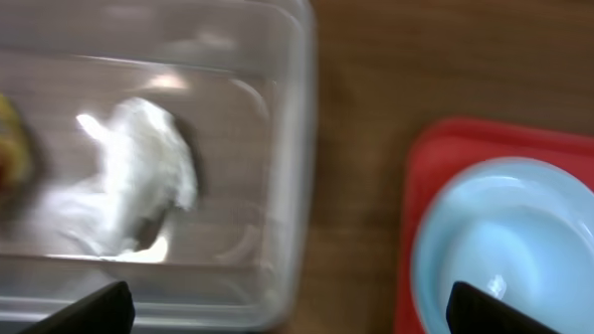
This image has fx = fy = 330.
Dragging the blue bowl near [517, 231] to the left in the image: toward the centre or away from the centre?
Toward the centre.
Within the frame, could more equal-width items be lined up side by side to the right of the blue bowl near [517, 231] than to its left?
No.
